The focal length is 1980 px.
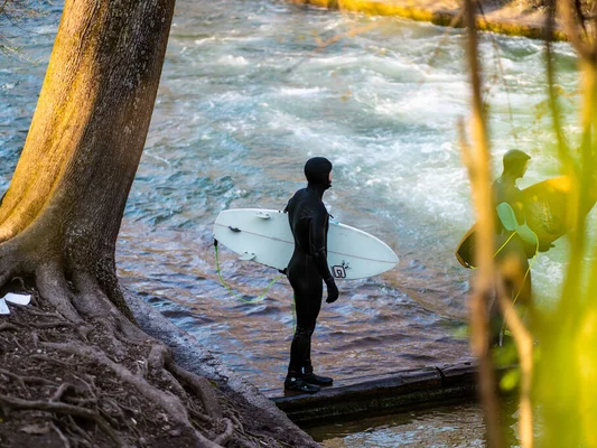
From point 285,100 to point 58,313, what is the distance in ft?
84.6

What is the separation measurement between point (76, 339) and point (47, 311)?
0.76 meters

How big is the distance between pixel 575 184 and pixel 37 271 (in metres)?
9.76

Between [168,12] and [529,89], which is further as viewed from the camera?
[529,89]

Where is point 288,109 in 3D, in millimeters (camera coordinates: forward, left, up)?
(37001, 188, 2140)

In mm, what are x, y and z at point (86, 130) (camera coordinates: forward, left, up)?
(14036, 1497, 661)

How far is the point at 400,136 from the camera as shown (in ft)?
112

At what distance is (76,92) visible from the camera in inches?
553

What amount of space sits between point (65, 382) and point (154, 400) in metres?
0.75

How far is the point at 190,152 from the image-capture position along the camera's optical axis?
3229 centimetres

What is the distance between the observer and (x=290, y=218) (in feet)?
47.9

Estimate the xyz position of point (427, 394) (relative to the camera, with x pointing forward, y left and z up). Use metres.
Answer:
(15.18, -0.99, -1.31)

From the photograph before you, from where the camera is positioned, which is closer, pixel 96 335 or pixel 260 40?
pixel 96 335

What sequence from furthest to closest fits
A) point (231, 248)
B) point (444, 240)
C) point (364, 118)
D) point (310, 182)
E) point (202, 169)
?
point (364, 118) > point (202, 169) > point (444, 240) > point (231, 248) > point (310, 182)

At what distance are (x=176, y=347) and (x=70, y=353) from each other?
13.6 feet

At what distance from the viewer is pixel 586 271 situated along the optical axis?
2066cm

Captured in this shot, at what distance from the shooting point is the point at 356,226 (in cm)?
2600

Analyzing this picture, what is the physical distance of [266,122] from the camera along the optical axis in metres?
35.4

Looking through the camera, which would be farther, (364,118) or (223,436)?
(364,118)

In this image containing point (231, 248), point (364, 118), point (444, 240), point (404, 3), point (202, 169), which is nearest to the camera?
point (231, 248)

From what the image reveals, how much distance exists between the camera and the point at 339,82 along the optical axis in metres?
40.4

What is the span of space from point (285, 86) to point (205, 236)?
15767 millimetres

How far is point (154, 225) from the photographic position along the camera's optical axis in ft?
83.8
